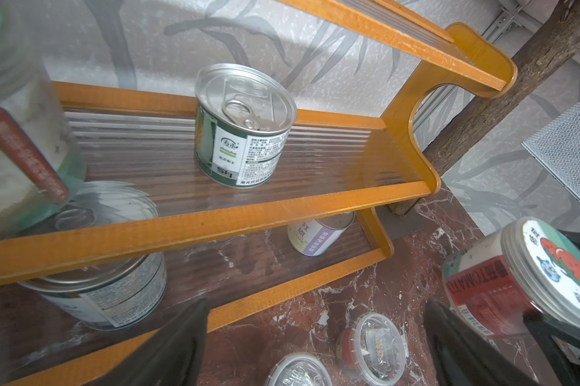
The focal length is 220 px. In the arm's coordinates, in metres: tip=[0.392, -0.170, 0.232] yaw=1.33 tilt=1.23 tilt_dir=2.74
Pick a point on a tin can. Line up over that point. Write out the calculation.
Tin can: pixel (242, 125)
Going straight down, the gripper lands at: (235, 364)
Gap right in the picture ≈ -0.052 m (measured parallel to the ground, though from here the point appears right of the landing spot)
Gap up in the picture ≈ 0.105 m
Picture right, in the arm's axes = (cos(yaw), sin(yaw)) = (cos(1.33), sin(1.33)) = (0.238, 0.971)
Picture up, in the arm's axes = (-sin(yaw), cos(yaw)) = (-0.971, 0.238)
Move = gap right * picture right + gap up * picture up = -0.052 * (0.238, 0.971) + 0.105 * (-0.971, 0.238) = (-0.114, -0.026) m
New position = tip + move = (0.392, -0.170) + (-0.114, -0.026) = (0.278, -0.196) m
Length of the move = sqrt((-0.114)^2 + (-0.026)^2) = 0.117 m
Already lined up (within 0.02 m)? 0.117 >= 0.02, so no
